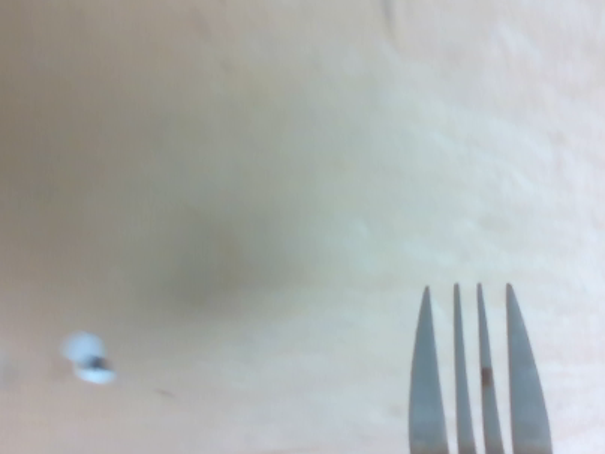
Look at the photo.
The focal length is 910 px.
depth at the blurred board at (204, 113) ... 0.27 m
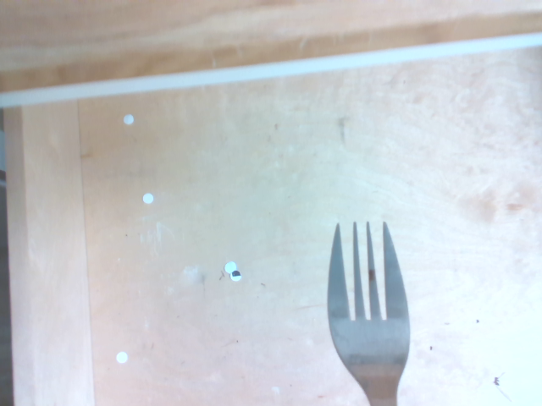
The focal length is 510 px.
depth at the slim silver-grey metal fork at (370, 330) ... 0.38 m
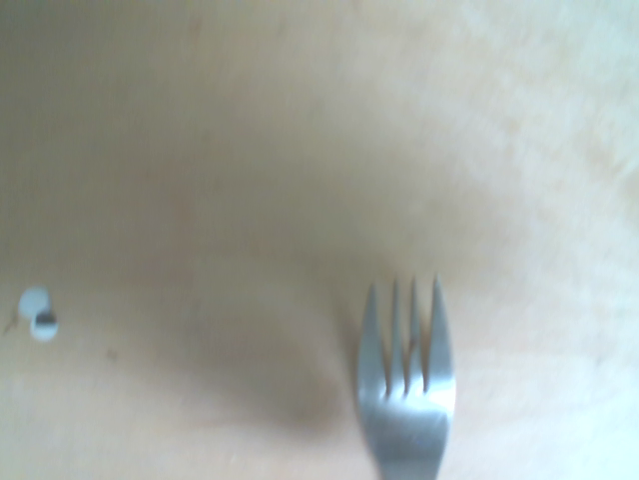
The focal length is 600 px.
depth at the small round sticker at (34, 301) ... 0.18 m
